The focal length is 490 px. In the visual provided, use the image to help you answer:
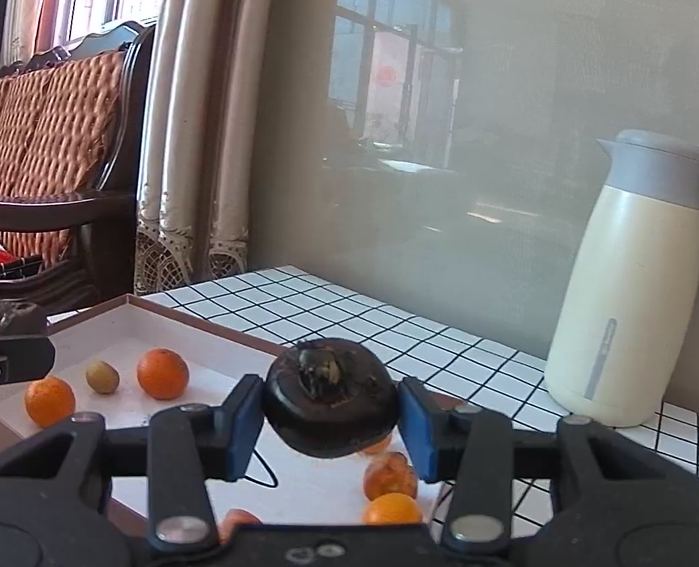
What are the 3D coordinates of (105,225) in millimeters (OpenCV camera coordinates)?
(-436, -103, 818)

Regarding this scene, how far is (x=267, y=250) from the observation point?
33.07 inches

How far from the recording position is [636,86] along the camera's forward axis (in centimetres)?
46.6

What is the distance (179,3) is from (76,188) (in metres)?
0.403

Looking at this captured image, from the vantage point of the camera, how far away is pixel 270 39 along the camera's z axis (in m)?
0.773

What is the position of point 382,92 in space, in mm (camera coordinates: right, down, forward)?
(47, -268, 667)

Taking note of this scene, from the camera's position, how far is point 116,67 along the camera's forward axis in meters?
0.838

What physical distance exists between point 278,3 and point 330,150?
29.3 centimetres

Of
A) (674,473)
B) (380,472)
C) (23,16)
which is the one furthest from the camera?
(23,16)

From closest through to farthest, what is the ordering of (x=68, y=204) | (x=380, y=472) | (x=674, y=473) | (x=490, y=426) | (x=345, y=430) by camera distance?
(x=674, y=473) → (x=490, y=426) → (x=345, y=430) → (x=380, y=472) → (x=68, y=204)

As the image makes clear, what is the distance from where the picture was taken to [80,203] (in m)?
0.754

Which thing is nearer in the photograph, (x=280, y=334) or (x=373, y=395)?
(x=373, y=395)

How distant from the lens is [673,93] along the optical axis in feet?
1.444

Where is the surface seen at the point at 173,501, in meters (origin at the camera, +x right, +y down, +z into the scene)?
(-0.025, 0.031, 0.063)

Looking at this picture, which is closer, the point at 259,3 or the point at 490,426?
the point at 490,426

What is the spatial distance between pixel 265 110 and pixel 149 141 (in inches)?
7.97

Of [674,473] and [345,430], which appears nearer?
[674,473]

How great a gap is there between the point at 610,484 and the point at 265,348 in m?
0.368

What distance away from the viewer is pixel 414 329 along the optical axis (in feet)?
1.982

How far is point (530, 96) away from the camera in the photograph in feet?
1.793

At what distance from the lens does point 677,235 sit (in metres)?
0.369

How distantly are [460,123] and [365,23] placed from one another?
218 mm

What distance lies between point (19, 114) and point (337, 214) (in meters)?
1.138
